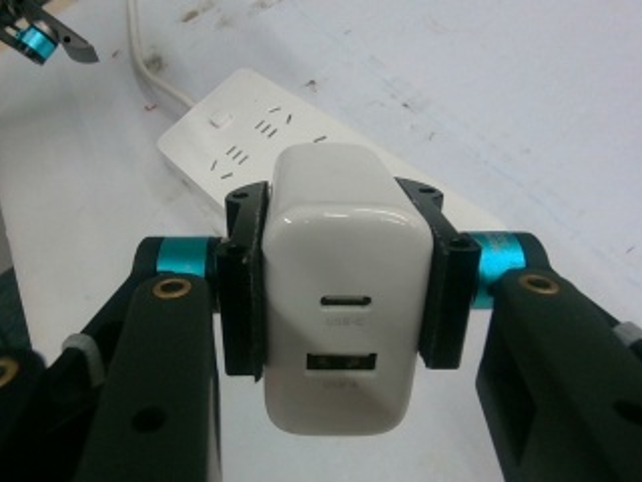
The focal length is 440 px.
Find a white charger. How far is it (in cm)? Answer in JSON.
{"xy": [346, 235], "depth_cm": 8.4}
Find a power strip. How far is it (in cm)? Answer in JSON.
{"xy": [225, 143], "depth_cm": 27.8}
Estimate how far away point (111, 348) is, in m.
0.078
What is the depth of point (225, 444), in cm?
22.2
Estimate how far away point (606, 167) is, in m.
0.239
